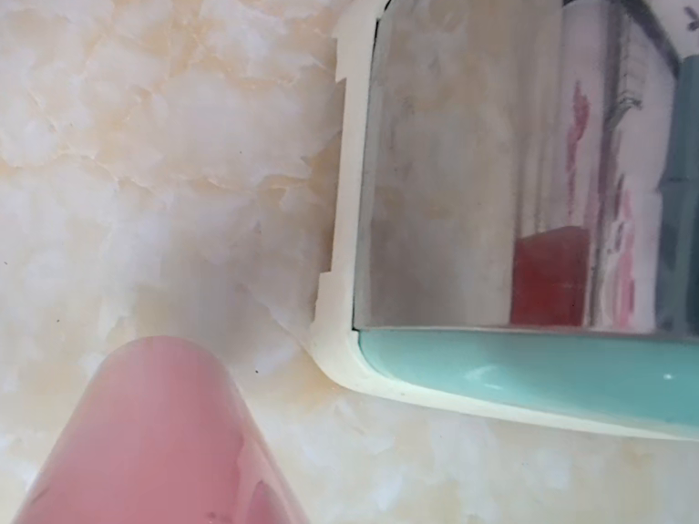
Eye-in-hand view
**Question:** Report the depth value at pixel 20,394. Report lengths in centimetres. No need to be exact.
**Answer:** 28 centimetres

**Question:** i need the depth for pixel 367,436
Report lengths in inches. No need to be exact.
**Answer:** 13 inches

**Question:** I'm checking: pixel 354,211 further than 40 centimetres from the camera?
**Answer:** nope

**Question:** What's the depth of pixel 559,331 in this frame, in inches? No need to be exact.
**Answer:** 7 inches

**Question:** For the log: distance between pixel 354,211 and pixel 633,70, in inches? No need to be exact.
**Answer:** 5 inches

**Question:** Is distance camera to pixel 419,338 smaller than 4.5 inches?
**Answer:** nope

